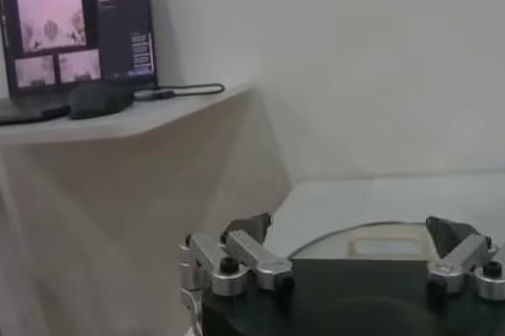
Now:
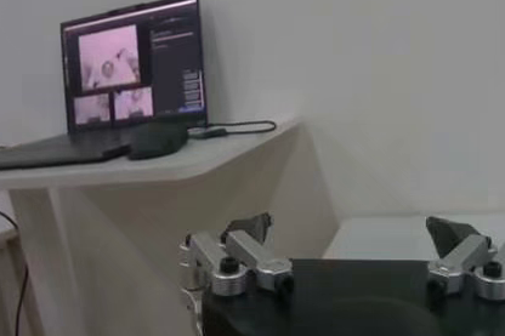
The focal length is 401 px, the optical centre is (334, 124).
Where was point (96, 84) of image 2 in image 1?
[38, 45]
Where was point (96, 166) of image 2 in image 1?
[34, 126]
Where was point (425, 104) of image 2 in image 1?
[374, 70]
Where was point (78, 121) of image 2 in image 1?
[20, 84]
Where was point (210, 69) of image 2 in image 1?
[160, 32]
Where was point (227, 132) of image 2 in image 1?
[175, 94]
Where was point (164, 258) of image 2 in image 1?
[118, 224]
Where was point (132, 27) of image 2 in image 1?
out of view
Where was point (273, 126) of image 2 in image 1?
[221, 89]
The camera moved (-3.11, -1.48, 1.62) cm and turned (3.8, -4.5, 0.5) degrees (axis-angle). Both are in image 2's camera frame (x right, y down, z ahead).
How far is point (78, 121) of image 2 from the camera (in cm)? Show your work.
Same point in image 1: (20, 84)
Lens distortion: small
With the camera's turn undone = (20, 84) rotated by (-3.8, 4.5, -0.5) degrees = (69, 115)
Disparity in x = 69 - 78 = -9 px, too small to triangulate
Estimated depth ≈ 84.4 cm
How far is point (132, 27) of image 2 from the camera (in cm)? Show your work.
Same point in image 1: out of view, so can't triangulate
Estimated depth ≈ 79.4 cm
